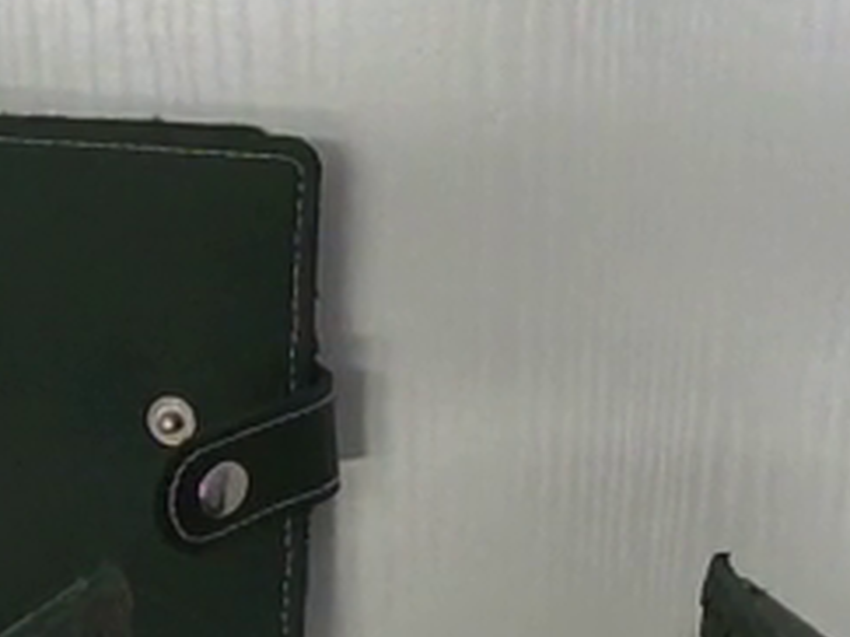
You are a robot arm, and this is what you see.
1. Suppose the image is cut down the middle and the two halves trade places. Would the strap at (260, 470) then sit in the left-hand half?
no
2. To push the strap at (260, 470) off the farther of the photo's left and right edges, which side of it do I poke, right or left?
left
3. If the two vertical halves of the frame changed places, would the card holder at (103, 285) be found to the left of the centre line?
no
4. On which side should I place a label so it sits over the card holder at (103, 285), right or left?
left
